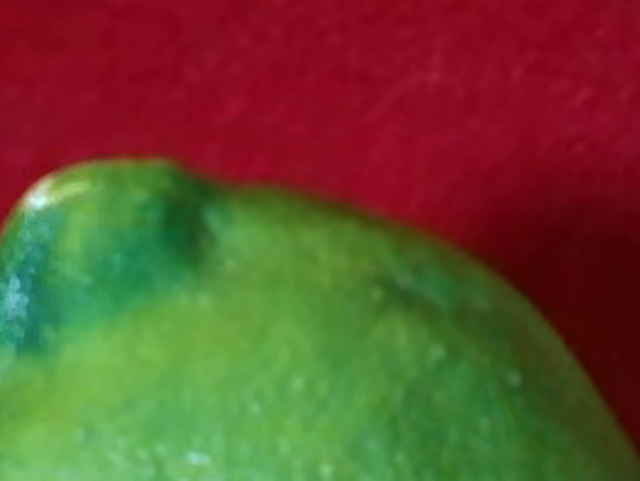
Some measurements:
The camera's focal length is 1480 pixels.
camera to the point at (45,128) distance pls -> Estimated at 0.175 m.
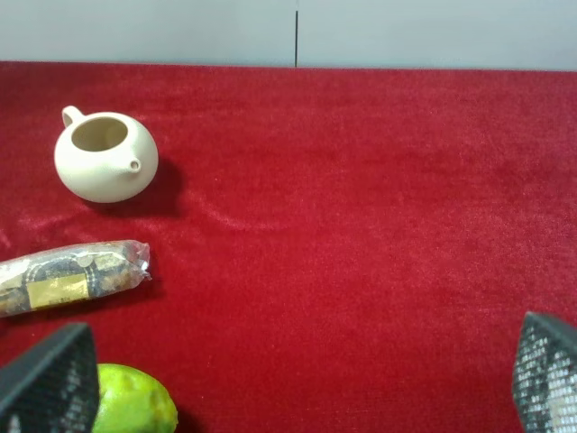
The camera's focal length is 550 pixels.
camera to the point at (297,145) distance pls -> Estimated at 0.573 m.
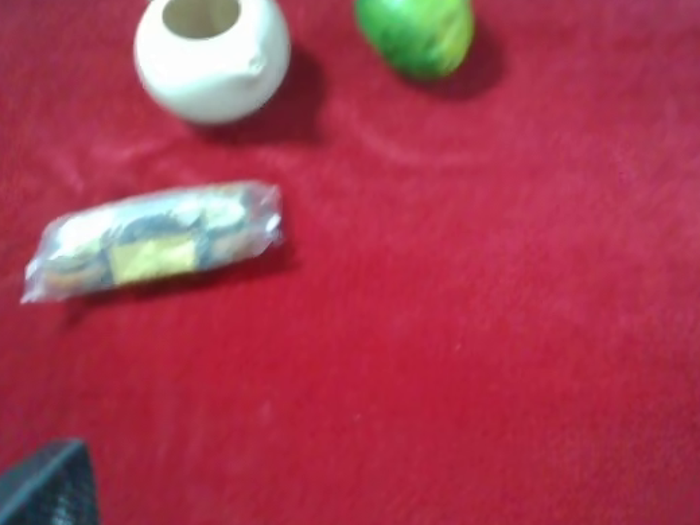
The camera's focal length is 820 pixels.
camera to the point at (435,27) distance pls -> Estimated at 0.474 m.
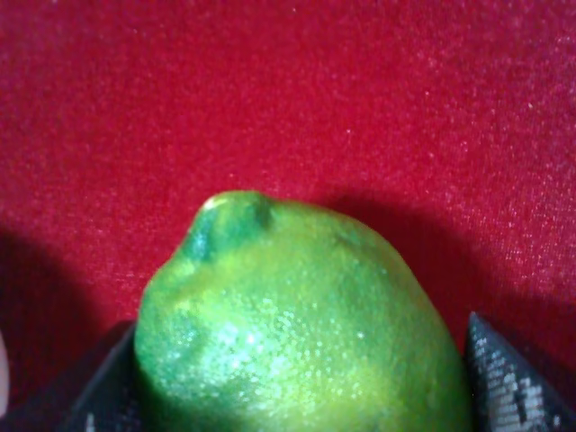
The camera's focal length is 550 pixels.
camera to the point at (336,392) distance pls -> Estimated at 0.086 m.
